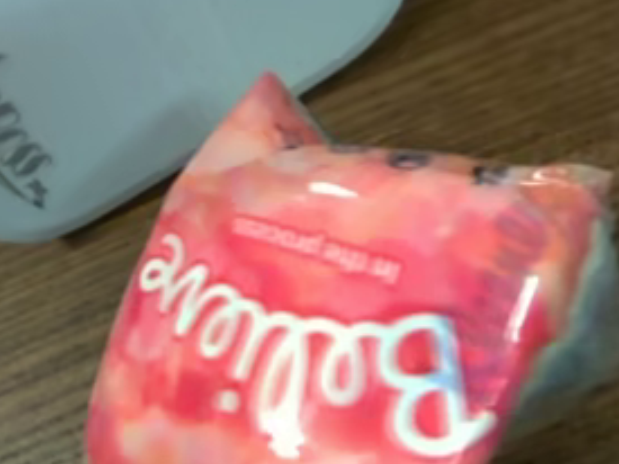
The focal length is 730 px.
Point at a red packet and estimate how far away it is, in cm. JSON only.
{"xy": [374, 311], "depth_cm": 6.8}
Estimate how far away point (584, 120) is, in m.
0.120
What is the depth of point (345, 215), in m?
0.072
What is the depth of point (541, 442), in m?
0.104
